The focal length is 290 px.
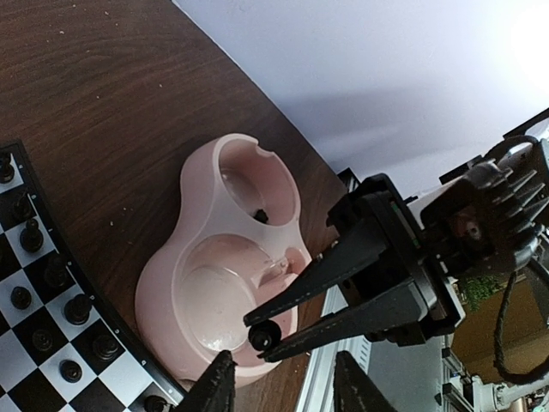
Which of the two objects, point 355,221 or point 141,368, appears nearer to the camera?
point 355,221

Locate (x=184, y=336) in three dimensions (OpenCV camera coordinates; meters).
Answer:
(-0.072, 0.089, 0.189)

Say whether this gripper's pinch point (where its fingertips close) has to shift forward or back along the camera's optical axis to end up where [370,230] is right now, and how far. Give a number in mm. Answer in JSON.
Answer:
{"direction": "forward", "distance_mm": 49}

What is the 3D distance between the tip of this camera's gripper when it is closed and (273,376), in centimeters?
22.5

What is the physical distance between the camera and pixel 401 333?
6.18 inches

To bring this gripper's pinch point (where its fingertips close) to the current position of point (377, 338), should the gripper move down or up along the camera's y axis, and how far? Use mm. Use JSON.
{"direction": "down", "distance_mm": 29}

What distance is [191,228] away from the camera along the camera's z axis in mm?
255

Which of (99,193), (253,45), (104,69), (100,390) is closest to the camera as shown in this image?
(100,390)

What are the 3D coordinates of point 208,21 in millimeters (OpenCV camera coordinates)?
(-176, -459, 568)

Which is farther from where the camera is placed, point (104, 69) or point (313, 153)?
point (313, 153)

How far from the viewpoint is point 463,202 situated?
0.09 meters

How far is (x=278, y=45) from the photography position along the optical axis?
1.863ft

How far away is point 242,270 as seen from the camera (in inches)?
11.80

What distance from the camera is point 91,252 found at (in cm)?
20.8

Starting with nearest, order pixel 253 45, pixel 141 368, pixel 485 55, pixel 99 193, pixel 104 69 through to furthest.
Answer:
pixel 141 368
pixel 99 193
pixel 104 69
pixel 485 55
pixel 253 45

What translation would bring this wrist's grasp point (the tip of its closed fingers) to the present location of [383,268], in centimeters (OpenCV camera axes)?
(5.1, -2.5, 4.9)

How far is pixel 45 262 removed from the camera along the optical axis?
0.531 feet

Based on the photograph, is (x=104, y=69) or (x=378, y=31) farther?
(x=378, y=31)

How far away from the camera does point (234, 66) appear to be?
543 mm

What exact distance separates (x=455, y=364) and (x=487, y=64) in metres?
0.81

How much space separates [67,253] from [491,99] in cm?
75.1

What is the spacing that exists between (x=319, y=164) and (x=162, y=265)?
44.7 cm

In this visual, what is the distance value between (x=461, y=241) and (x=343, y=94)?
22.52 inches

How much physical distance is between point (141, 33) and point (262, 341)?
49.3 centimetres

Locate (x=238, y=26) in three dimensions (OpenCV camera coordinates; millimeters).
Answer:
(-103, -430, 562)

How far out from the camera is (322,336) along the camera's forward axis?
0.399ft

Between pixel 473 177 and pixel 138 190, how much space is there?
28.5cm
